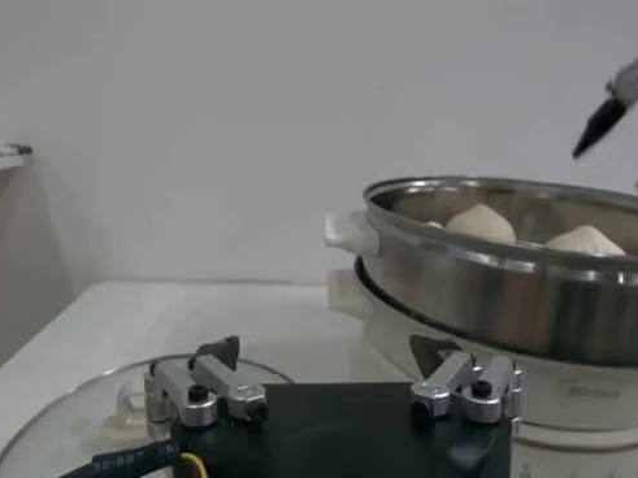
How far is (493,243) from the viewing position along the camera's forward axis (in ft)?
0.896

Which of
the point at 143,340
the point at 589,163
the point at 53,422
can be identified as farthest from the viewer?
the point at 589,163

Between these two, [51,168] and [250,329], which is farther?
[51,168]

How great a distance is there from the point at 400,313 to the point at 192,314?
379 millimetres

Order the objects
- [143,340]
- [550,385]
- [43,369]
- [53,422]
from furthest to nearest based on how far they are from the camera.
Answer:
[143,340] → [43,369] → [53,422] → [550,385]

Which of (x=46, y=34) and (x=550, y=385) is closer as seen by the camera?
(x=550, y=385)

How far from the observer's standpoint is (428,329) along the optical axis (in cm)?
31.5

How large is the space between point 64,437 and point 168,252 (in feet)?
1.201

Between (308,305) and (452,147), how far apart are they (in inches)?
13.25

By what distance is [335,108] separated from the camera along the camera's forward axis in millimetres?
656

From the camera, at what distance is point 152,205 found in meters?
0.686

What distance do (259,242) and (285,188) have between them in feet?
0.328

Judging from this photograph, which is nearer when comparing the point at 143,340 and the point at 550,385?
the point at 550,385

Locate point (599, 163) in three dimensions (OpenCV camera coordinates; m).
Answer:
(0.451, -0.122, 0.698)

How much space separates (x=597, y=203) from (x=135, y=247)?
65.2cm

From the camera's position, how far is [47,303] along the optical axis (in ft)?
2.379

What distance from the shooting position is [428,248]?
30.5 cm

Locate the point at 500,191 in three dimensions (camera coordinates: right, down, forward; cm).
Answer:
(21.0, -5.5, 50.2)

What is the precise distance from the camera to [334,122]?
662 millimetres

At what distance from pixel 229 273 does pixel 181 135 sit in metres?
0.238

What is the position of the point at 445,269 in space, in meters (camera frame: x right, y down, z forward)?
(0.087, 0.021, 0.299)

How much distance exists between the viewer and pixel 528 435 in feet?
0.996

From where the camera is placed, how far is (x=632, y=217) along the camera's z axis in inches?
16.78
